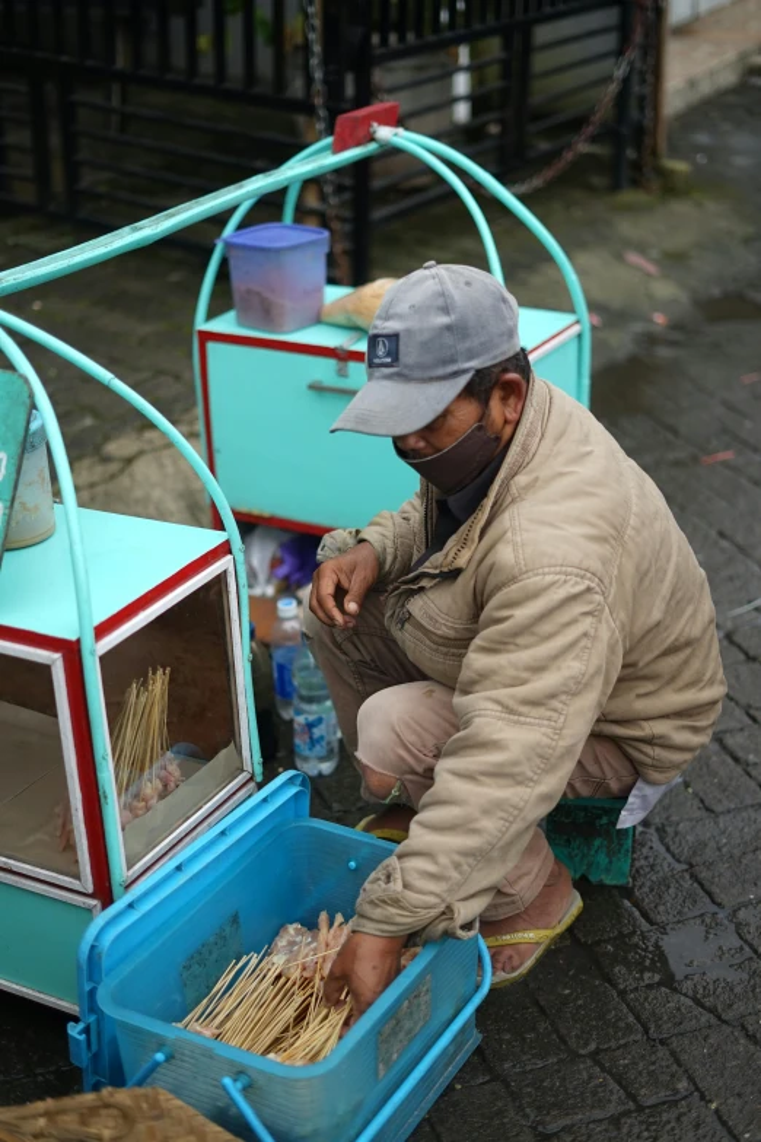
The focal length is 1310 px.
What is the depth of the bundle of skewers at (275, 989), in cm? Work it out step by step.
Edge pixels: (179, 1023), (345, 1023)
True span ≈ 32.0 cm
Span in the image = 345 − 179 = 166 px
Depth = focal length × true span ÷ span in the image = 1310 × 32.0 ÷ 166 = 252.5 cm
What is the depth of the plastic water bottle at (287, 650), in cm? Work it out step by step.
Edge pixels: (291, 597), (279, 715)
True span ≈ 33.9 cm
Span in the image = √((291 − 279)² + (715 − 597)²) = 119 px
Depth = focal length × true span ÷ span in the image = 1310 × 33.9 ÷ 119 = 373.2 cm
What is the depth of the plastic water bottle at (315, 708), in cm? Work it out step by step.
Edge pixels: (304, 639), (310, 778)
True span ≈ 37.1 cm
Span in the image = √((310 − 304)² + (778 − 639)²) = 139 px
Depth = focal length × true span ÷ span in the image = 1310 × 37.1 ÷ 139 = 349.6 cm
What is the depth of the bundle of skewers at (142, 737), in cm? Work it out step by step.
Edge pixels: (168, 668), (123, 825)
True span ≈ 32.7 cm
Span in the image = √((168 − 123)² + (825 − 668)²) = 163 px
Depth = focal length × true span ÷ span in the image = 1310 × 32.7 ÷ 163 = 262.8 cm
